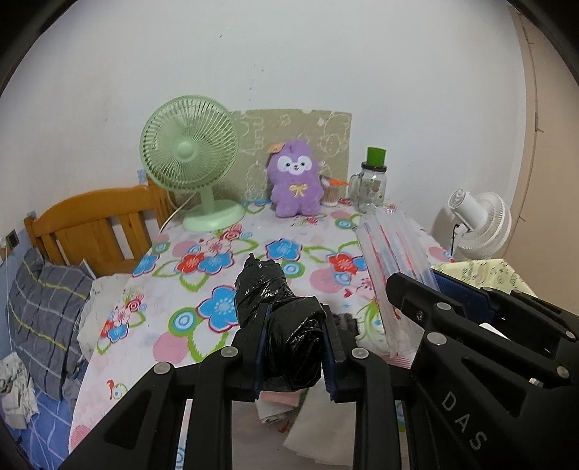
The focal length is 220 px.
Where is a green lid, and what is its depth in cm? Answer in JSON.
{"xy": [376, 156], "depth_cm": 52.5}
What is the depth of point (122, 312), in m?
0.293
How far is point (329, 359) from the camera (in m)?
0.078
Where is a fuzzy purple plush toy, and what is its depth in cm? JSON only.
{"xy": [292, 169], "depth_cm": 55.7}
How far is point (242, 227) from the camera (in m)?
0.541
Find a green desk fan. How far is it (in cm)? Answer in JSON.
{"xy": [190, 141], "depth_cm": 36.4}
